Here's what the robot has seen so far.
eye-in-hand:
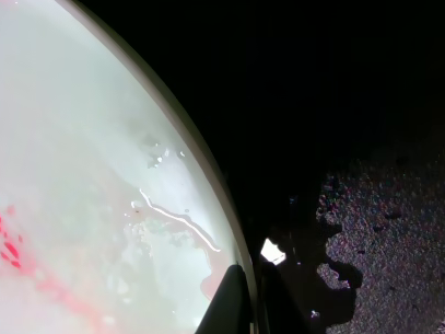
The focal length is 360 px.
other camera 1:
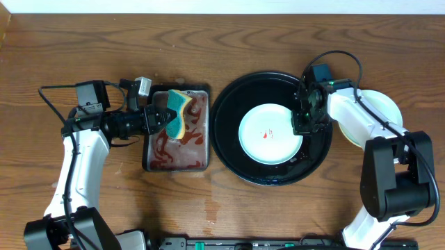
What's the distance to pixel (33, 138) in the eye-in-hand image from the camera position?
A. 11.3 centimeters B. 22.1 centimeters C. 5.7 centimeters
A

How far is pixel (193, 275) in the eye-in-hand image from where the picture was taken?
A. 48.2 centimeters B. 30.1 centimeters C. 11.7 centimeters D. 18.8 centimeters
C

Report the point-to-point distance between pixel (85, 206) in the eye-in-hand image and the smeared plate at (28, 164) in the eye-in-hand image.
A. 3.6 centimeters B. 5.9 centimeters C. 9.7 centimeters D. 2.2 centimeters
D

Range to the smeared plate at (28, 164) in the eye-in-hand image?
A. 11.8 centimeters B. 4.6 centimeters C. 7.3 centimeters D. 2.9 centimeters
A

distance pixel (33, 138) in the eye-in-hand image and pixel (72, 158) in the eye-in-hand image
1.3 centimeters.

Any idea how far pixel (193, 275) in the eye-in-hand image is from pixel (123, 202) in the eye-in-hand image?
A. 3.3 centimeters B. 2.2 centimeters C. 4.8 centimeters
A

